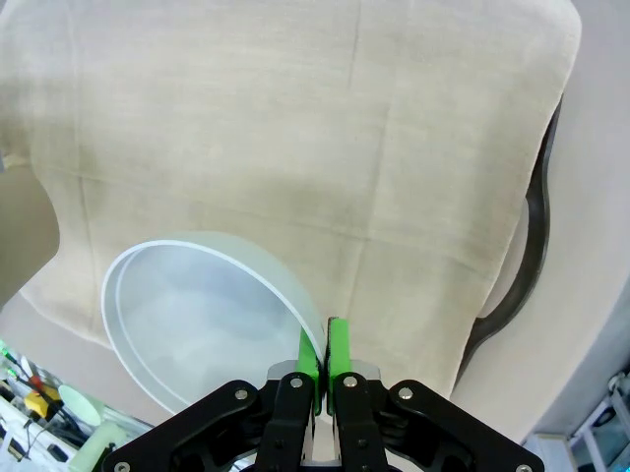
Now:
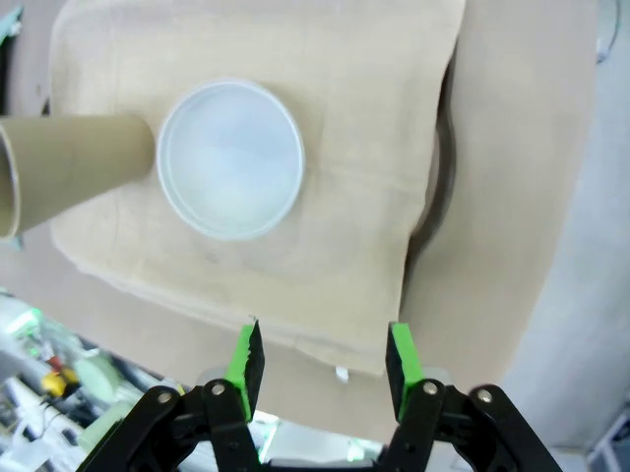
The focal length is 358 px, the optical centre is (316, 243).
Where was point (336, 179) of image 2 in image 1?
[389, 250]
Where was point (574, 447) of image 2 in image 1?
[556, 433]
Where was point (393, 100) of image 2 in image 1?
[472, 153]
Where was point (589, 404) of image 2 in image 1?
[573, 392]
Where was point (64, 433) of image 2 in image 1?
[51, 448]
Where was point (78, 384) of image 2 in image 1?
[61, 403]
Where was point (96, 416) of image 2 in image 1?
[85, 435]
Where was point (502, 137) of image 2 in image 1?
[584, 202]
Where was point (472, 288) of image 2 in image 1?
[523, 358]
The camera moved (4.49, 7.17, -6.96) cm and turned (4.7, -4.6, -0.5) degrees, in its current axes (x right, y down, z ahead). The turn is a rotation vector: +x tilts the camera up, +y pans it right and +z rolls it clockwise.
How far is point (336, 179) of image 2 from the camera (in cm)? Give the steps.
In image 1: (389, 250)
Lens distortion: small
Without the rotation = (389, 250) rotated by (-4.7, 4.6, 0.5) degrees = (420, 281)
Parallax in y = 281 - 179 = 102 px
Pixels from centre = 281 - 243 = 38 px
Depth = (focal length * move down - pixels from centre * move ahead) / parallax = (358 * 7.17 - 38 * (-6.96)) / 102 = (2566.86 - (-264.48)) / 102 = 2831.34 / 102 = 27.8 cm
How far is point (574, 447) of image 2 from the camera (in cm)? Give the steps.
In image 1: (556, 433)
Lens distortion: too large to triangulate
Depth by eye ~ 131.8 cm
